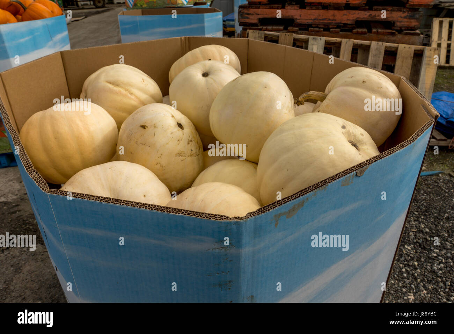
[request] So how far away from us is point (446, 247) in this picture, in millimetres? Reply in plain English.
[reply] From the lens, point (446, 247) is about 2002mm away.
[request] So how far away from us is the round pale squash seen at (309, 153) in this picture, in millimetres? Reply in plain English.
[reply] From the lens, the round pale squash seen at (309, 153) is about 1303mm away.
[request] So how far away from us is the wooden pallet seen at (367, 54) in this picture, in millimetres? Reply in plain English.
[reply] From the lens, the wooden pallet seen at (367, 54) is about 2643mm away.
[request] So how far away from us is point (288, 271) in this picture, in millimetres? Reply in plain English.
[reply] From the lens, point (288, 271) is about 1154mm away.
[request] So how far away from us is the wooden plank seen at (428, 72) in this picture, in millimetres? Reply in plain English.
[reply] From the lens, the wooden plank seen at (428, 72) is about 2470mm away.
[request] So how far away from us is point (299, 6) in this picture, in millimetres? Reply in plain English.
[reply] From the lens, point (299, 6) is about 2974mm away.
